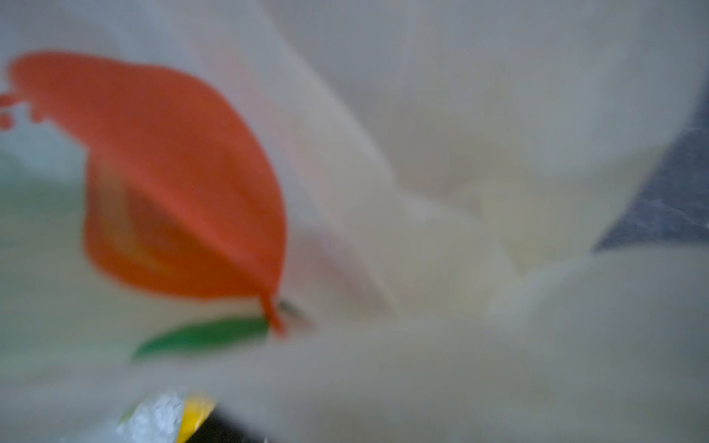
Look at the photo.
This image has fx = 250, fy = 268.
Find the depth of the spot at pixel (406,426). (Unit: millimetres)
104
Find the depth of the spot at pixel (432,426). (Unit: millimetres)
66
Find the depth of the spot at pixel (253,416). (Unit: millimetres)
71
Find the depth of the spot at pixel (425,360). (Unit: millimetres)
142
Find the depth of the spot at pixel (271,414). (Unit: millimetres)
96
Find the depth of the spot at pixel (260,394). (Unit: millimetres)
77
